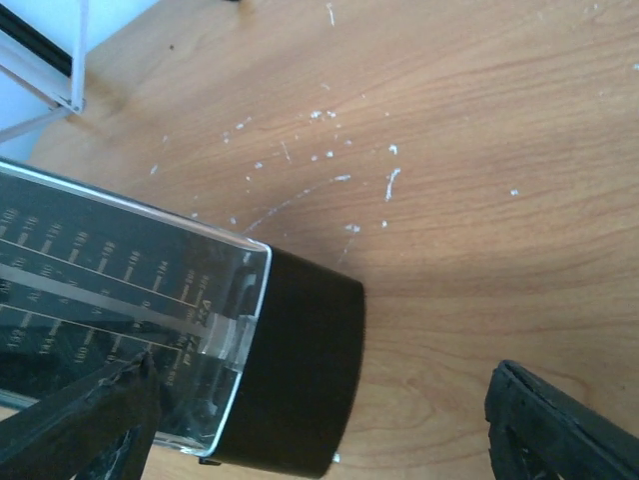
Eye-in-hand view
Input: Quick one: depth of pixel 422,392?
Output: 16.4 centimetres
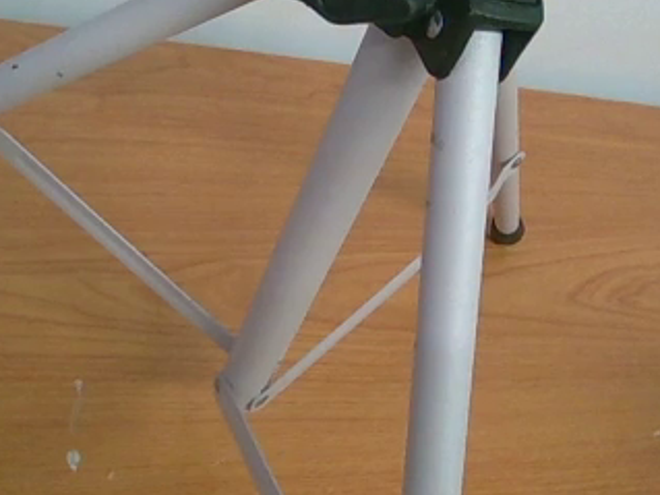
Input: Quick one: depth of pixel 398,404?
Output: 39.4 centimetres
